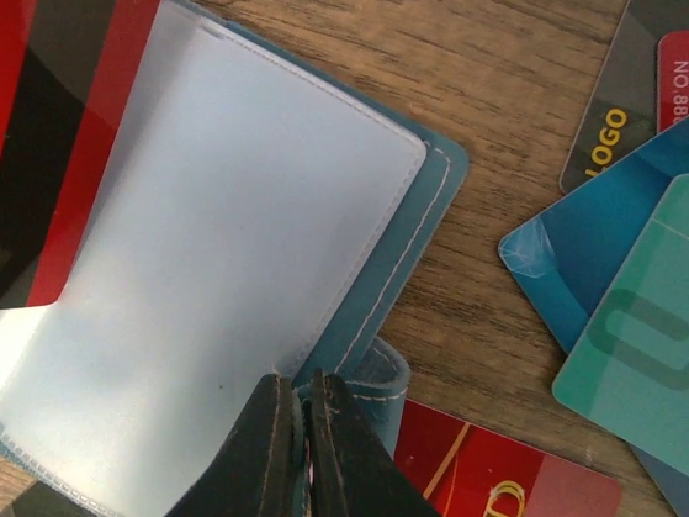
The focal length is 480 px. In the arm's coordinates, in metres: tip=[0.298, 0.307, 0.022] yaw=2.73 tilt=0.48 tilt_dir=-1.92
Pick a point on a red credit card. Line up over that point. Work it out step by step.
Red credit card: at (25, 30)
Spot straight below the gripper: (300, 404)
Error right in the picture ≈ -0.037 m
Error up in the picture ≈ 0.062 m
Picture right, in the arm's axes = (cos(yaw), sin(yaw)) = (cos(2.73), sin(2.73)) = (-0.916, 0.400)
Picture up, in the arm's axes = (-sin(yaw), cos(yaw)) = (-0.400, -0.916)
Move = error right · picture right + error up · picture up = -0.037 · (-0.916, 0.400) + 0.062 · (-0.400, -0.916) = (0.009, -0.072) m
New position = tip + move = (0.298, 0.307) + (0.009, -0.072) = (0.307, 0.235) m
Length of the move = √(0.009² + (-0.072)²) = 0.073 m
Already lined up (within 0.02 m)? 0.073 ≥ 0.02, so no
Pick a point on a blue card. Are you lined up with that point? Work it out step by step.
Blue card: at (563, 256)
Spot straight below the gripper: (300, 404)
Error right in the picture ≈ 0.055 m
Error up in the picture ≈ 0.029 m
Picture right, in the arm's axes = (cos(yaw), sin(yaw)) = (cos(2.73), sin(2.73)) = (-0.916, 0.400)
Picture up, in the arm's axes = (-sin(yaw), cos(yaw)) = (-0.400, -0.916)
Move = error right · picture right + error up · picture up = 0.055 · (-0.916, 0.400) + 0.029 · (-0.400, -0.916) = (-0.062, -0.005) m
New position = tip + move = (0.298, 0.307) + (-0.062, -0.005) = (0.236, 0.302) m
Length of the move = √((-0.062)² + (-0.005)²) = 0.062 m
Lined up (within 0.02 m)? 0.062 ≥ 0.02, so no
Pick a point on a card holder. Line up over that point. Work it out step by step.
Card holder: at (268, 211)
Spot straight below the gripper: (300, 404)
Error right in the picture ≈ -0.006 m
Error up in the picture ≈ 0.039 m
Picture right, in the arm's axes = (cos(yaw), sin(yaw)) = (cos(2.73), sin(2.73)) = (-0.916, 0.400)
Picture up, in the arm's axes = (-sin(yaw), cos(yaw)) = (-0.400, -0.916)
Move = error right · picture right + error up · picture up = -0.006 · (-0.916, 0.400) + 0.039 · (-0.400, -0.916) = (-0.010, -0.038) m
New position = tip + move = (0.298, 0.307) + (-0.010, -0.038) = (0.288, 0.269) m
Length of the move = √((-0.010)² + (-0.038)²) = 0.039 m
Already lined up (within 0.02 m)? 0.039 ≥ 0.02, so no
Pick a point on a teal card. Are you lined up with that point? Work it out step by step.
Teal card: at (624, 375)
Spot straight below the gripper: (300, 404)
Error right in the picture ≈ 0.067 m
Error up in the picture ≈ 0.005 m
Picture right, in the arm's axes = (cos(yaw), sin(yaw)) = (cos(2.73), sin(2.73)) = (-0.916, 0.400)
Picture up, in the arm's axes = (-sin(yaw), cos(yaw)) = (-0.400, -0.916)
Move = error right · picture right + error up · picture up = 0.067 · (-0.916, 0.400) + 0.005 · (-0.400, -0.916) = (-0.063, 0.022) m
New position = tip + move = (0.298, 0.307) + (-0.063, 0.022) = (0.235, 0.329) m
Length of the move = √((-0.063)² + 0.022²) = 0.067 m
Lined up (within 0.02 m)? 0.067 ≥ 0.02, so no
